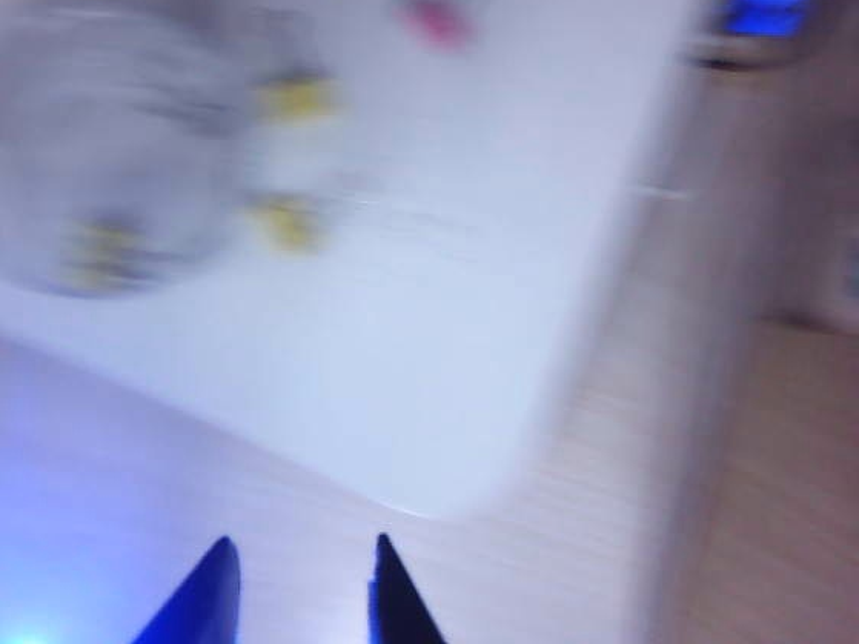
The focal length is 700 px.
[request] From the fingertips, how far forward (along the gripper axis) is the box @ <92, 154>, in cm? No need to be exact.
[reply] Close to 21 cm.
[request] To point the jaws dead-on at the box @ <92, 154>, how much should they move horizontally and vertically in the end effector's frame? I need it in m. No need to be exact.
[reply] The in-plane displacement from the gripper axis to the box @ <92, 154> amounts to 0.11 m to the left and 0.03 m down.
